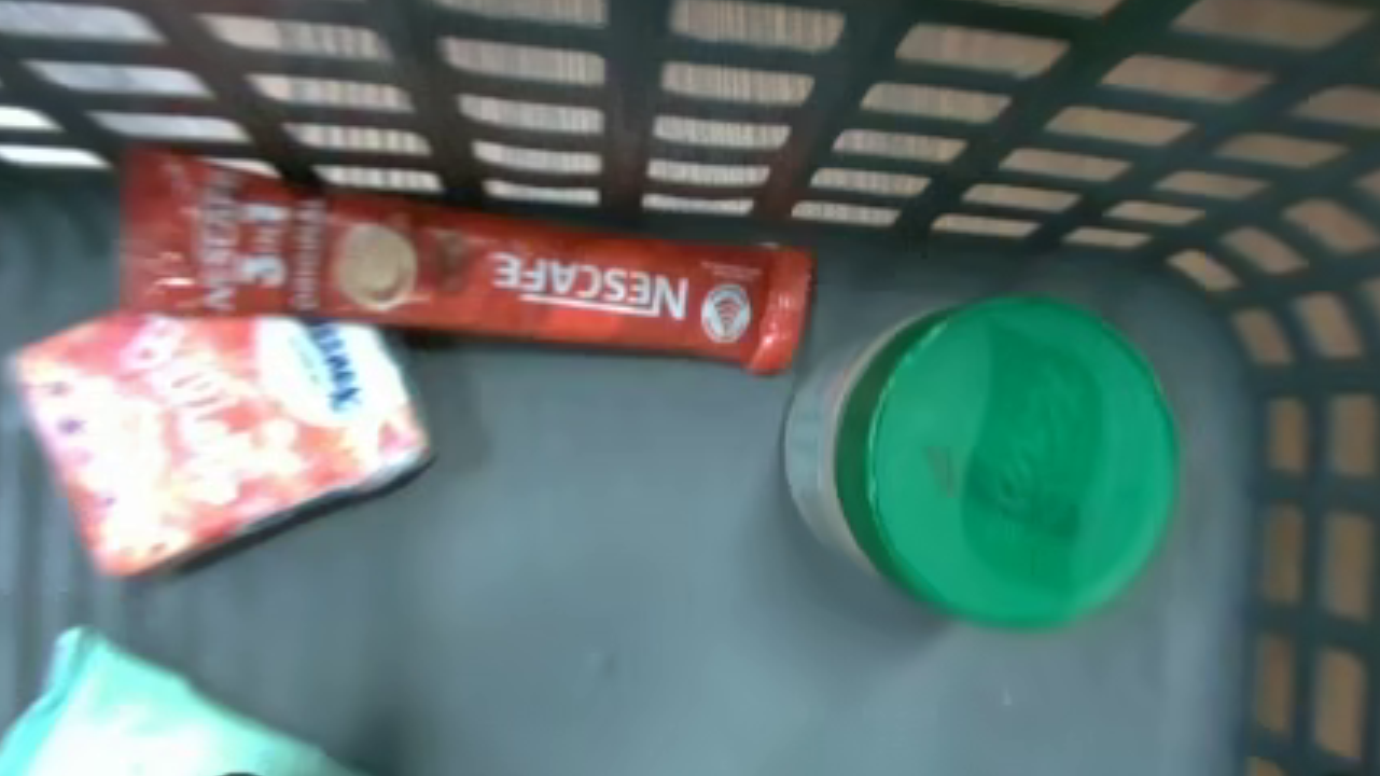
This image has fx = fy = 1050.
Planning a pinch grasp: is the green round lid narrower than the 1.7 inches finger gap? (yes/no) No
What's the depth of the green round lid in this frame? Close to 8.0 inches.
